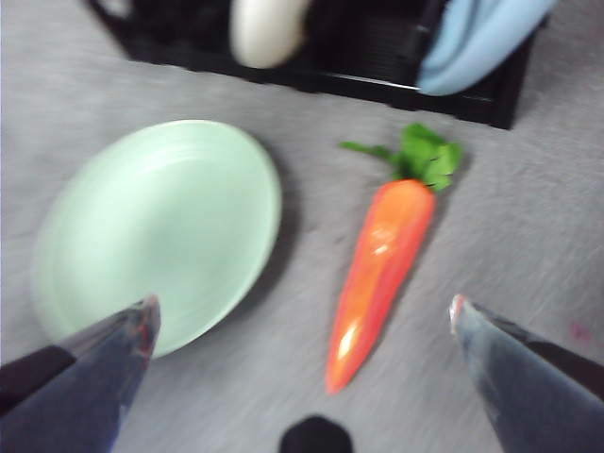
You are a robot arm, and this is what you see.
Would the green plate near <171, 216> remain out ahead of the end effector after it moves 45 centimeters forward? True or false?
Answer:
false
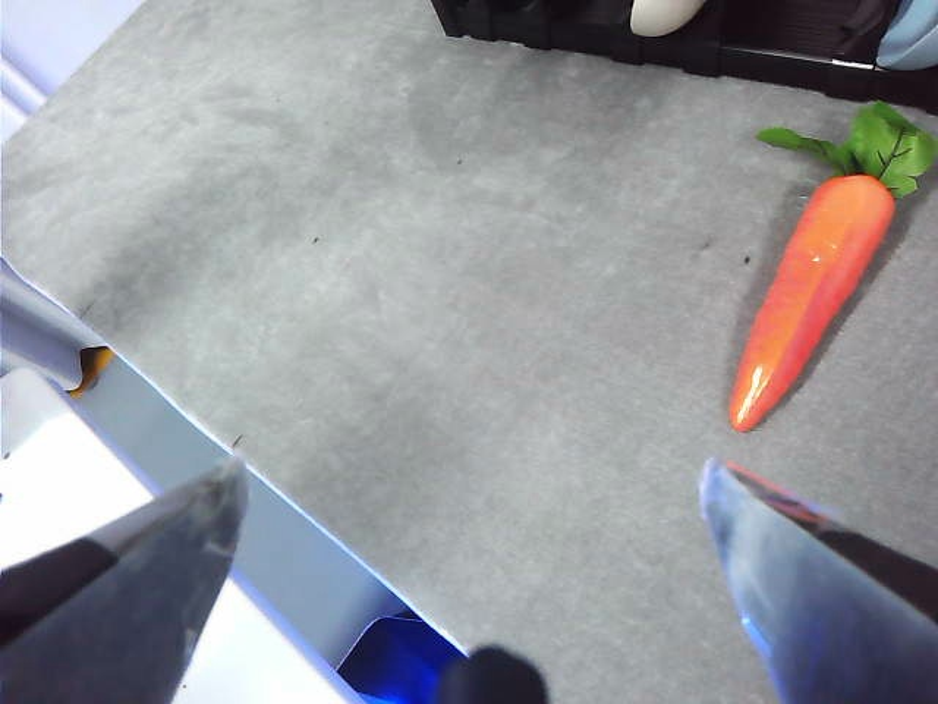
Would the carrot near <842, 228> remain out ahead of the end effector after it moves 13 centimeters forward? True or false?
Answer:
true
